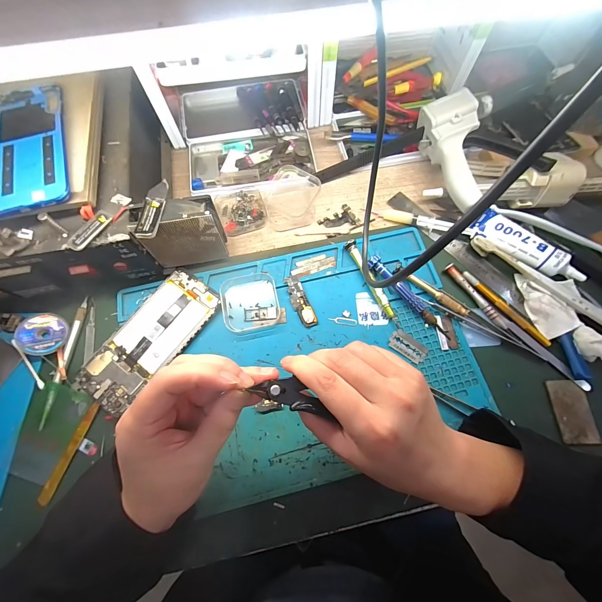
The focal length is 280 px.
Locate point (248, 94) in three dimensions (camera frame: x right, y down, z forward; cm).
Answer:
(-8.5, -33.1, 44.5)

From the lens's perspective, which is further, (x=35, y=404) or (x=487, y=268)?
(x=487, y=268)

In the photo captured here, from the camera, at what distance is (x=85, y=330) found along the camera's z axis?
32.1 cm

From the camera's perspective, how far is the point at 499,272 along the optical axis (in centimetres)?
34.4

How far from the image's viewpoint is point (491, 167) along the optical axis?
0.38m

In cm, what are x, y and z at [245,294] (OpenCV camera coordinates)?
(-6.6, -0.7, 33.0)

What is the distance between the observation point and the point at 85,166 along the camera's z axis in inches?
10.72

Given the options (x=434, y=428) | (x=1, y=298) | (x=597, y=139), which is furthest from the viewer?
(x=597, y=139)

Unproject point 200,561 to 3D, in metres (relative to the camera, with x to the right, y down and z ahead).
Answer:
(-0.086, 0.223, 0.237)

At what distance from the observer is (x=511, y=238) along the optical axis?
334 mm

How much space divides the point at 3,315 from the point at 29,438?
0.480 feet

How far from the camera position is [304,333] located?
0.32 m

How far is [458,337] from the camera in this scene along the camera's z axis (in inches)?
12.36

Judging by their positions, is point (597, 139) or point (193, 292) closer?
point (193, 292)

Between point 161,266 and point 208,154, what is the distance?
0.20 metres

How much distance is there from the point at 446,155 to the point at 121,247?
37.9cm

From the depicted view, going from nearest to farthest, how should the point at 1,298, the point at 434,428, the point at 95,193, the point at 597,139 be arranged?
the point at 434,428 → the point at 95,193 → the point at 1,298 → the point at 597,139

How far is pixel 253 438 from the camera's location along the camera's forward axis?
28.0 centimetres

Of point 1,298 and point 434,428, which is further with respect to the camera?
point 1,298

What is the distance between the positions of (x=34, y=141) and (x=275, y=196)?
25.4cm

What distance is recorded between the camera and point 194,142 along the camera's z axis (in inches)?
16.04

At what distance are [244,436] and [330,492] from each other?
9.8cm

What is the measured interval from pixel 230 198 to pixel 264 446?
31.1cm
